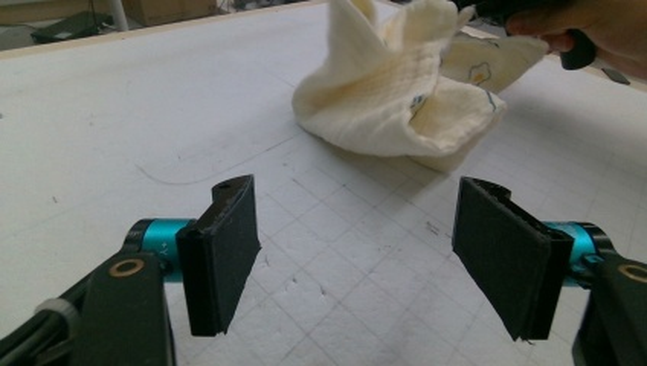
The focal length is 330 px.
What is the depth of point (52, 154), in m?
0.192
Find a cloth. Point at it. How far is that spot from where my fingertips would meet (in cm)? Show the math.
Where the fingertips would meet: at (353, 201), depth ≈ 11.2 cm
Cloth: at (395, 99), depth ≈ 19.8 cm
Forward = object depth - fingertip depth = 19.8 - 11.2 = 8.6 cm
Right of the fingertips ≈ 3.3 cm
Down from the fingertips ≈ -5.6 cm
Total distance = √(forward² + right² + down²) = √(8.6² + 3.3² + (-5.6)²) = 10.8 cm
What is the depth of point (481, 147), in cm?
25.0
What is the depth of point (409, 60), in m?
0.207
